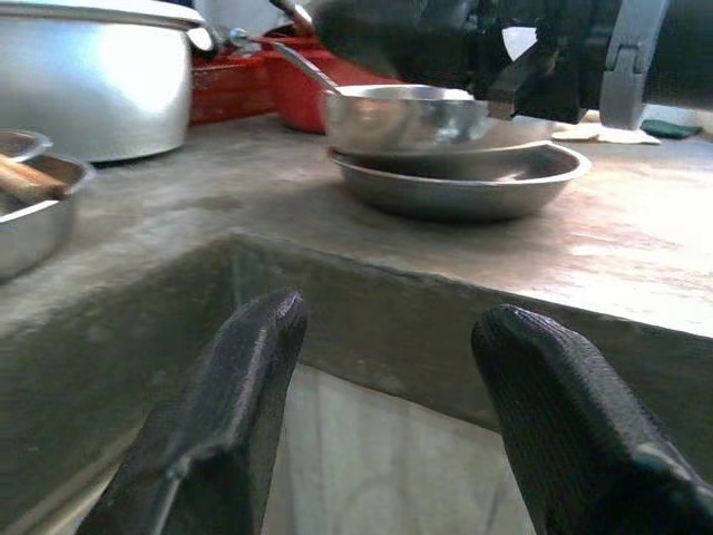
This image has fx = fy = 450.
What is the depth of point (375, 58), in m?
0.22
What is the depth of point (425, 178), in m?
0.24
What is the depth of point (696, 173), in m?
0.39
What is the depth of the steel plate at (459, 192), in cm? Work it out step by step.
True size ≈ 3.7 cm
Edge pixels: (458, 154), (460, 221)
Size in the image = √((460 − 458)² + (221 − 154)²) = 67 px
Distance = focal length × true size / size in the image = 450 × 3.7 / 67 = 24.9 cm
